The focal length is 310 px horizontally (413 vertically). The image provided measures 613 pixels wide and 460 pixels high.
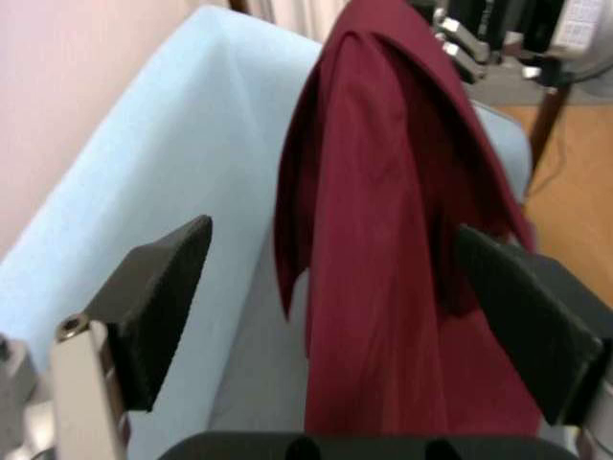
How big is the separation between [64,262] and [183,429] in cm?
29.7

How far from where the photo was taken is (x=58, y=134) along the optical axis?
17.85 inches

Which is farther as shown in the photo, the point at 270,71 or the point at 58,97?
the point at 270,71

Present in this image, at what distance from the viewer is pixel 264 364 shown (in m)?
0.662

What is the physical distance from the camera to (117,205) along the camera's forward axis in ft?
1.406

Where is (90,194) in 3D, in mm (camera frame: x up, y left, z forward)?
(37, 286, 413)

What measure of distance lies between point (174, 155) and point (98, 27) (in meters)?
0.194

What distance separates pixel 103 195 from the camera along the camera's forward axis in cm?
42.0

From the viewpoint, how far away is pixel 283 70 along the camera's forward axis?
63.5 cm

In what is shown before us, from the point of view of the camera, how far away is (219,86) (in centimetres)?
58.9

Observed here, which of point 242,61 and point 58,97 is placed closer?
point 58,97

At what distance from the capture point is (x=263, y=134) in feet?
2.379

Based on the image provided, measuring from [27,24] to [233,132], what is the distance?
320 mm

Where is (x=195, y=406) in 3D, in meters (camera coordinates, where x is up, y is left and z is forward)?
(-0.243, 0.199, 0.570)

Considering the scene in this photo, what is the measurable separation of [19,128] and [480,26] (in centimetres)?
63.0

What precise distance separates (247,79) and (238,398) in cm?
49.5

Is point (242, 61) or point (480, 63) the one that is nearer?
point (480, 63)

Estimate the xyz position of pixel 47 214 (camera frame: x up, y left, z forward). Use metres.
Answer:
(0.016, 0.328, 0.393)

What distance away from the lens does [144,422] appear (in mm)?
474

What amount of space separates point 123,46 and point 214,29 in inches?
6.20

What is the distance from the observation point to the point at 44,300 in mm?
361
